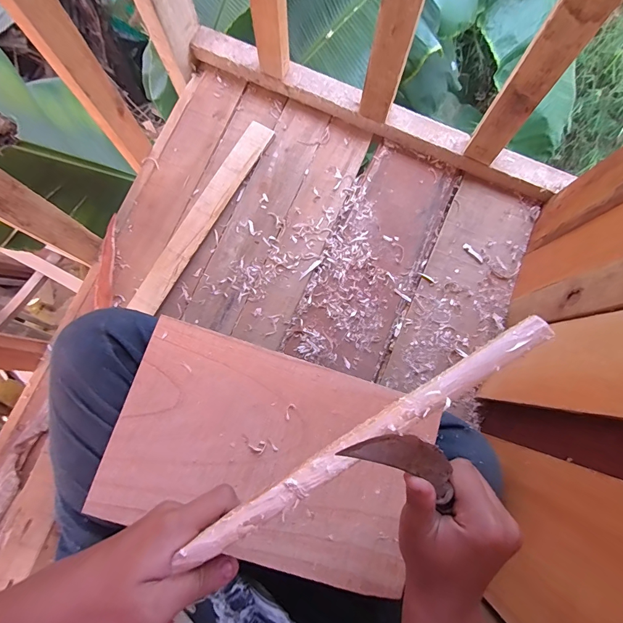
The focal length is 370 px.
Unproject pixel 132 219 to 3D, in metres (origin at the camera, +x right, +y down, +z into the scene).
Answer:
(-0.329, -0.168, 0.675)

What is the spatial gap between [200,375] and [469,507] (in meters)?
0.28

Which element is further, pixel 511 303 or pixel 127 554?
pixel 511 303

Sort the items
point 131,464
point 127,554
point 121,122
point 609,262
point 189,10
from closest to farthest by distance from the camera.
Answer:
point 127,554 < point 131,464 < point 609,262 < point 121,122 < point 189,10

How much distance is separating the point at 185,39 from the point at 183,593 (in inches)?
32.66

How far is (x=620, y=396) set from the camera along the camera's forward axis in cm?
34.2

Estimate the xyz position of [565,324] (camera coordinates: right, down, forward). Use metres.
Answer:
(0.323, 0.017, 0.467)

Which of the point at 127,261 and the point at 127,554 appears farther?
the point at 127,261

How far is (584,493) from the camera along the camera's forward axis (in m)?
0.34

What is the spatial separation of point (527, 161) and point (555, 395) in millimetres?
441

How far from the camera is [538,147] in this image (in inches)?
55.47

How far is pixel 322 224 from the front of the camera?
67.1 cm

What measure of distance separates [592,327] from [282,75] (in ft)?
2.08

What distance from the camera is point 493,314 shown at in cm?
63.9

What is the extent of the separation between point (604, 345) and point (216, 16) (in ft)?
5.17

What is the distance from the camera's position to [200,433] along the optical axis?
1.260ft

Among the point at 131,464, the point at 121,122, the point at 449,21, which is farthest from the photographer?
the point at 449,21

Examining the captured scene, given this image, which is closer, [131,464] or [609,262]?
[131,464]

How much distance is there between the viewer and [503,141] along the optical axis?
1.954 ft

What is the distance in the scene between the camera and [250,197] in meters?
0.68

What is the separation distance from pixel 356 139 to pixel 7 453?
81.2cm

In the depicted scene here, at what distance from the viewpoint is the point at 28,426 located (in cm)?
60.8

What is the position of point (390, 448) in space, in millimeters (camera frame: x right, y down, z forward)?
(46, 80, 213)
